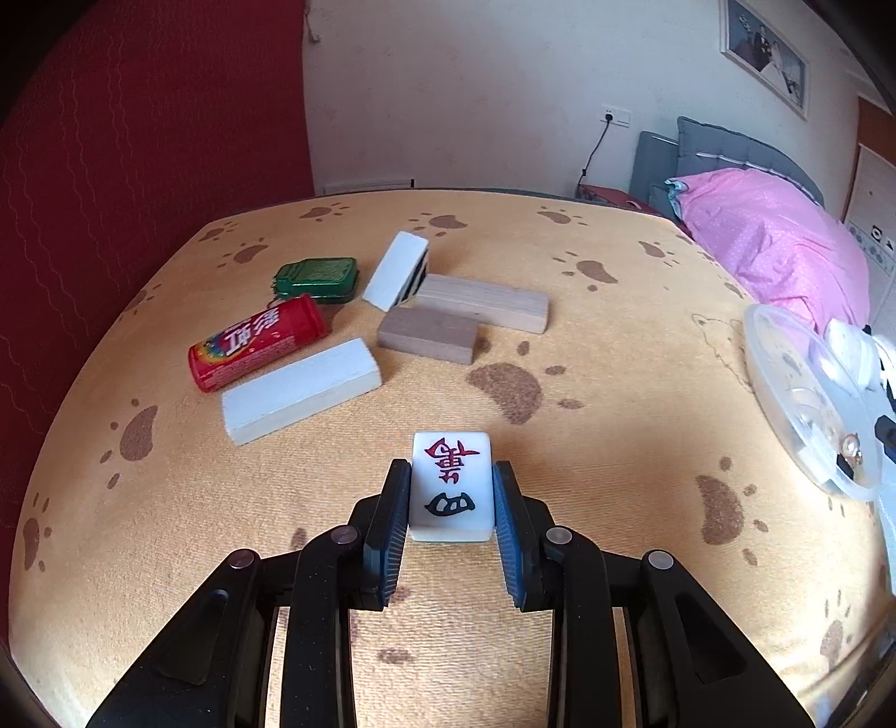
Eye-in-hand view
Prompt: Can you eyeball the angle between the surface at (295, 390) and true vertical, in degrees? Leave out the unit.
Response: 86

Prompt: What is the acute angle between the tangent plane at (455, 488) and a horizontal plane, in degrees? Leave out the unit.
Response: 3

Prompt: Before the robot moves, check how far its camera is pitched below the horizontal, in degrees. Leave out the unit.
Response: 45

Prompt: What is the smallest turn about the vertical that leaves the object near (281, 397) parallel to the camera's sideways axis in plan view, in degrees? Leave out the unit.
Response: 31

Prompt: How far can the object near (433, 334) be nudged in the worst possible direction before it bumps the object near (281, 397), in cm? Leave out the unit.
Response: 1.5

